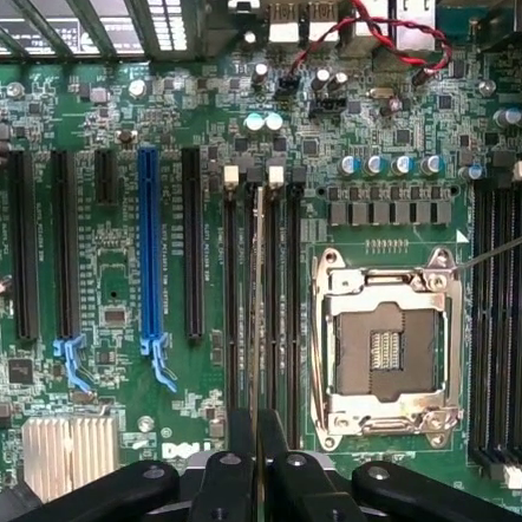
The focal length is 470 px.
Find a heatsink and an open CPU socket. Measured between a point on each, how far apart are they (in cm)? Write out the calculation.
Heatsink: pixel (67, 451), depth ≈ 22.9 cm
Open CPU socket: pixel (387, 350), depth ≈ 23.5 cm
Difference in the image plane ≈ 16.8 cm
Depth difference = 23.5 - 22.9 = 0.6 cm
Total distance = √(difference in the image plane² + depth difference²) = √(16.8² + 0.6²) = 16.8 cm
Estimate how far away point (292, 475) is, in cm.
10.2
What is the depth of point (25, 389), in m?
0.23
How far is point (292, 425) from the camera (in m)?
0.23
